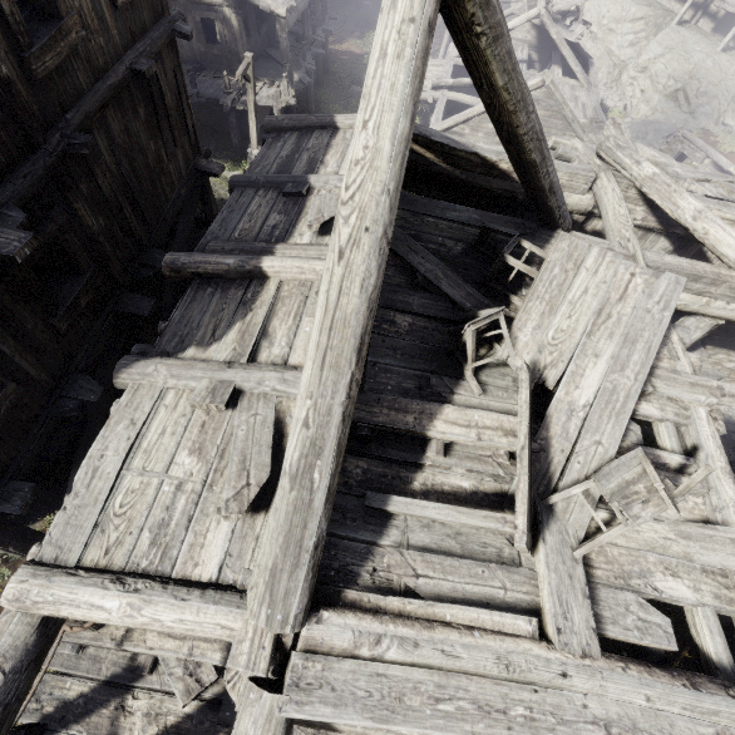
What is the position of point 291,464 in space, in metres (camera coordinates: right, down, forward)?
(-0.57, 0.73, 2.99)

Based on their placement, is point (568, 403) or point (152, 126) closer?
point (568, 403)

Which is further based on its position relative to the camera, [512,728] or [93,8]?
[93,8]

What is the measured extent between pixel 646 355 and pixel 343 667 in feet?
13.8

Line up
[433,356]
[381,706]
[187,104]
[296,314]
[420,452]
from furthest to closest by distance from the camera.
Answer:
[187,104] > [296,314] > [433,356] > [420,452] > [381,706]

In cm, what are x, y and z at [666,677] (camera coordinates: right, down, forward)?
(247, 257, 321)

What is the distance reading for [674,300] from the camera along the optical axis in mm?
4404

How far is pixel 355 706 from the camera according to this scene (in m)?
2.86

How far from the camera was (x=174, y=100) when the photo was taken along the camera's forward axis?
8898 mm

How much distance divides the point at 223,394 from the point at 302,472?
182cm

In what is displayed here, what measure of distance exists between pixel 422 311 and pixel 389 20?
9.04ft

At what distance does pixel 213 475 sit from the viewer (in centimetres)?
396

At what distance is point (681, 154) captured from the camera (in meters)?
27.2

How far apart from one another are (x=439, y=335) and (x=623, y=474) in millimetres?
2380

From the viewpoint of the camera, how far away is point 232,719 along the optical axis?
4997 millimetres

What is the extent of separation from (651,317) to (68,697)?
27.6ft

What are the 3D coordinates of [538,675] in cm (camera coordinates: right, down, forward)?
(136, 246, 311)

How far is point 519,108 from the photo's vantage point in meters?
4.41

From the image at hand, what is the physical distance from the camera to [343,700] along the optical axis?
9.43 ft

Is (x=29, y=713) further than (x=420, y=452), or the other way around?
(x=29, y=713)

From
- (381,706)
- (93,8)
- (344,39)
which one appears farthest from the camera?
(344,39)

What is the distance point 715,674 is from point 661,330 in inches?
129

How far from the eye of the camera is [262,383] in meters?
4.43
